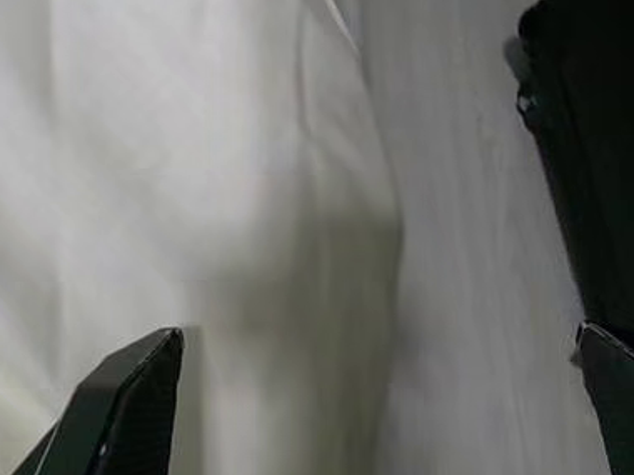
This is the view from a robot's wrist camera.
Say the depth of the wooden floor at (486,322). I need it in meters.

~0.635 m

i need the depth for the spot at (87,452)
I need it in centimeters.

~7.6 cm

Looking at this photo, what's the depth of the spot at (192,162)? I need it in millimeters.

~135 mm

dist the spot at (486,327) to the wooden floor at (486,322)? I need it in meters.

~0.005 m

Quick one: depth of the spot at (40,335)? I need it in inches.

~4.9 in

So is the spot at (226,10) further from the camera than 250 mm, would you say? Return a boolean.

false

